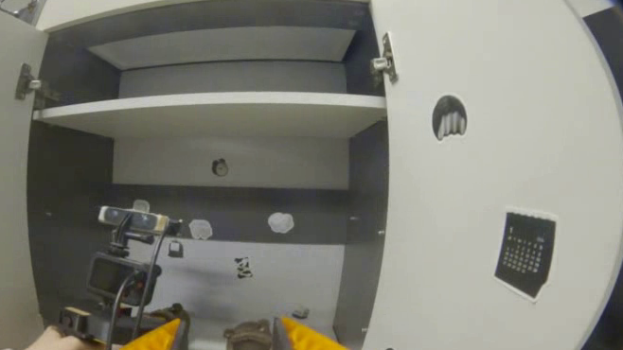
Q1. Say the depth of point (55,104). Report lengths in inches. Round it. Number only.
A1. 13

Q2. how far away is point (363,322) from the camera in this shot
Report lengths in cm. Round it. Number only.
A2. 38

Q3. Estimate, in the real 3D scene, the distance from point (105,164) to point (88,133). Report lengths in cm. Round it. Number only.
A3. 9

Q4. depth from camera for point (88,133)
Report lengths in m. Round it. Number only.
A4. 0.44

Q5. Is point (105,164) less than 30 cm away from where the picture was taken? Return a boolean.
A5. False

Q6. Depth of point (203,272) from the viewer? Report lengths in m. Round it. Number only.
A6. 0.55

